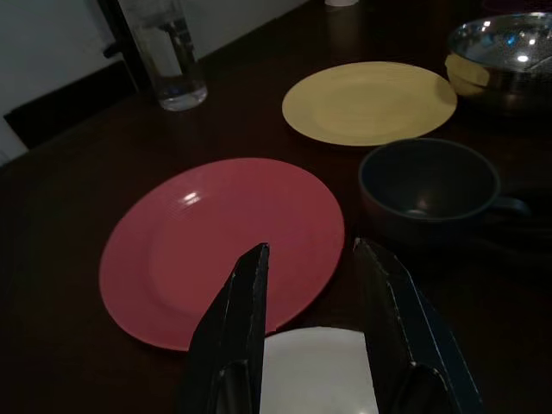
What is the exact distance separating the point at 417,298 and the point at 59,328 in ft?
0.902

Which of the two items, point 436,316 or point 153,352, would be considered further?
point 153,352

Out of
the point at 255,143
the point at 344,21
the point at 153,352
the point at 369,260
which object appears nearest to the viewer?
the point at 369,260

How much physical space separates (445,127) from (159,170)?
0.320m

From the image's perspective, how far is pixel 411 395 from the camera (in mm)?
67

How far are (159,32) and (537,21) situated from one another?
44.3 cm

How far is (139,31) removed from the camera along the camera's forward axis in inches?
16.91

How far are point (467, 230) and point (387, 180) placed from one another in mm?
77

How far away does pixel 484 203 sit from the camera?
227 millimetres

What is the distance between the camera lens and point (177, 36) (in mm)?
443

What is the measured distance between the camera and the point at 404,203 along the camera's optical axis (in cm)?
28.9

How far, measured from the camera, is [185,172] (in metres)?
0.356

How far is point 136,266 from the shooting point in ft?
0.921

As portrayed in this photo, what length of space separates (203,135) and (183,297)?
0.781ft

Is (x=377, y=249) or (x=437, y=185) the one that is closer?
(x=377, y=249)

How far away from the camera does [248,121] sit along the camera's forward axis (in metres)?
0.450

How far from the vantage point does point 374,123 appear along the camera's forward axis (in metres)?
0.404

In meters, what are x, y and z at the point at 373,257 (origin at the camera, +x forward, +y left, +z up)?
(0.093, -0.024, -0.014)

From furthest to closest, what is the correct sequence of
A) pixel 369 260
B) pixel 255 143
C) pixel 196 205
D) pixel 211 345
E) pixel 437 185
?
pixel 255 143
pixel 196 205
pixel 437 185
pixel 369 260
pixel 211 345

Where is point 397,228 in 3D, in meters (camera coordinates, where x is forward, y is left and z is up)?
(0.232, -0.076, -0.017)

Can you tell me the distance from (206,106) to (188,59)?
6.7cm

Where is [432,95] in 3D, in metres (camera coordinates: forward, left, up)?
(0.417, -0.179, 0.130)

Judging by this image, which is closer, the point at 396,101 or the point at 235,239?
the point at 235,239
